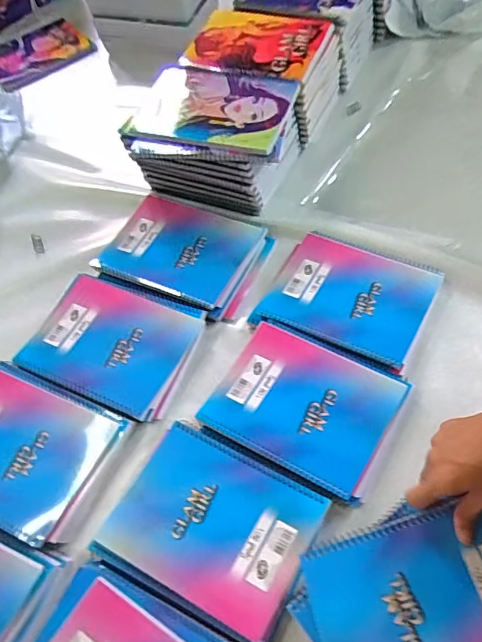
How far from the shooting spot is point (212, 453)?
0.481 metres

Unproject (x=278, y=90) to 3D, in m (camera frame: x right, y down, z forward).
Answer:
(0.064, -0.314, 0.690)

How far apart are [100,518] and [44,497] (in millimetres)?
65

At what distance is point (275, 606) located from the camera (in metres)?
0.378

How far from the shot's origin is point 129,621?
403mm

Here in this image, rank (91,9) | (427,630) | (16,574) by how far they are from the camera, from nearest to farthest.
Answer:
(427,630), (16,574), (91,9)

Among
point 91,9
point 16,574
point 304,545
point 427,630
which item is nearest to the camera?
point 427,630

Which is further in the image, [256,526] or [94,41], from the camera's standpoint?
[94,41]

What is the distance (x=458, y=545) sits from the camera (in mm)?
340

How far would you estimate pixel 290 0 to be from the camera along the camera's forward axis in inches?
32.83

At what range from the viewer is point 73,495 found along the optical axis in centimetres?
50.2

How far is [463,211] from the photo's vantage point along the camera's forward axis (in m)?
0.649

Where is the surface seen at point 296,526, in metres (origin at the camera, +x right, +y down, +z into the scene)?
(0.057, 0.209, 0.415)

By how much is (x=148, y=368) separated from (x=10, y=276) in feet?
0.975

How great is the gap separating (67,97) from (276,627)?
3.360 ft

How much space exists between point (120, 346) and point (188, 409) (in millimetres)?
121

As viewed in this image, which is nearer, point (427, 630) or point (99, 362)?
point (427, 630)

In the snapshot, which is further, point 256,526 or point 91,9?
point 91,9

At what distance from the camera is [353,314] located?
1.804ft

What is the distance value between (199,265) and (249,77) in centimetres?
29.3

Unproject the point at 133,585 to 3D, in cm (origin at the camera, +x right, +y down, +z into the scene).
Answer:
(-10.2, 26.2, 42.1)

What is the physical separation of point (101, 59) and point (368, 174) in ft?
2.175

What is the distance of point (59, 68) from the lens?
1.074 meters
